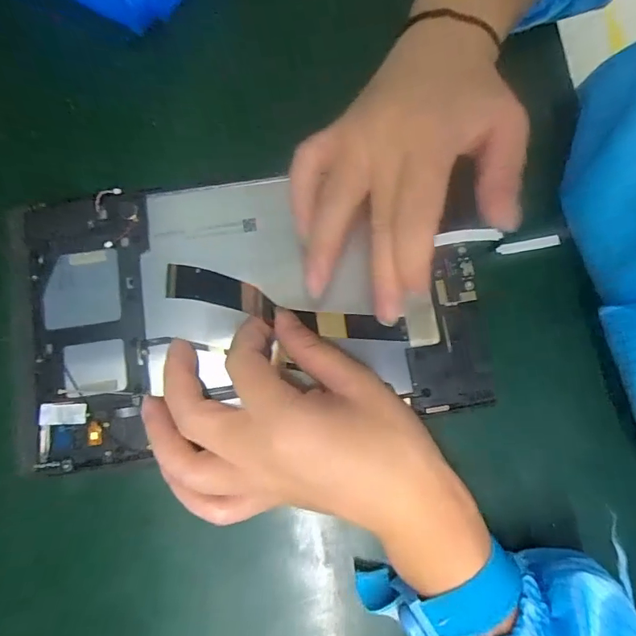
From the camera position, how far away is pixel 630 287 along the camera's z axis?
22.3 cm

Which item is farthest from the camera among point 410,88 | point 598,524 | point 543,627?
point 598,524

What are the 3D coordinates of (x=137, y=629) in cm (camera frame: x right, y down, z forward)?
(-29.0, 50.0, 74.0)

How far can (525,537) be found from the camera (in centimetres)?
25.9

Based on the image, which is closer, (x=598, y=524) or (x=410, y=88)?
(x=410, y=88)

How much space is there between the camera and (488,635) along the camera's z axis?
0.19 meters

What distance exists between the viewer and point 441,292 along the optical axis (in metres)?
0.26

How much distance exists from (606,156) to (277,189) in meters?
0.17

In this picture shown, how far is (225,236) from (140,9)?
14.6 centimetres

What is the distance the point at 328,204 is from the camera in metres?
0.22

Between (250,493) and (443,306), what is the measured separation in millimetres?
139

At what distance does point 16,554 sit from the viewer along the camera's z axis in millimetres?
701

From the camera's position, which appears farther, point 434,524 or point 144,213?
point 144,213

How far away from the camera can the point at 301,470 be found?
199 millimetres

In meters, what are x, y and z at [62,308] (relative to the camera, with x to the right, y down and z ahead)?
(-0.140, -0.005, 0.254)

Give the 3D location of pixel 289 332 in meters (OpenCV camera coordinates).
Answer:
(-0.014, 0.008, 0.234)

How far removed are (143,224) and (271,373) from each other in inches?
4.83

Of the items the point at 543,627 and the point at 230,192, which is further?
the point at 230,192

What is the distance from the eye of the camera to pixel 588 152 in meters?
0.25

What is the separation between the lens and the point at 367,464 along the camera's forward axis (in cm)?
19.6

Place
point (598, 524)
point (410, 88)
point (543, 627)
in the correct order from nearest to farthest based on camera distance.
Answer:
1. point (543, 627)
2. point (410, 88)
3. point (598, 524)

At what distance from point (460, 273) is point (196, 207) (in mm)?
154

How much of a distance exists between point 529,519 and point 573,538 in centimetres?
2.3
